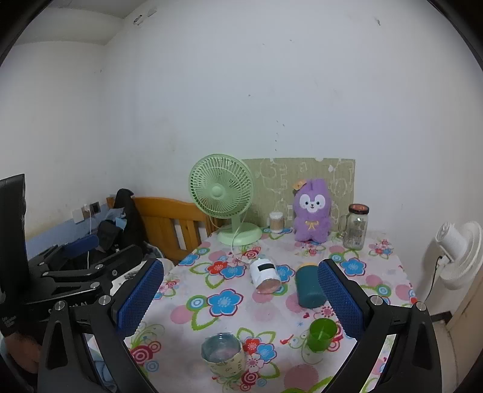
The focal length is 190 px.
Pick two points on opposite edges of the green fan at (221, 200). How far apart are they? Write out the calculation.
Physical span ≈ 19.3 cm
Opposite edges: (196, 205), (253, 195)
Span in the image = √((253 - 196)² + (205 - 195)²) = 58 px
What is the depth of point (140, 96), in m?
0.809
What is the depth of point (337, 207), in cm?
64.3
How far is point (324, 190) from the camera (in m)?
0.612
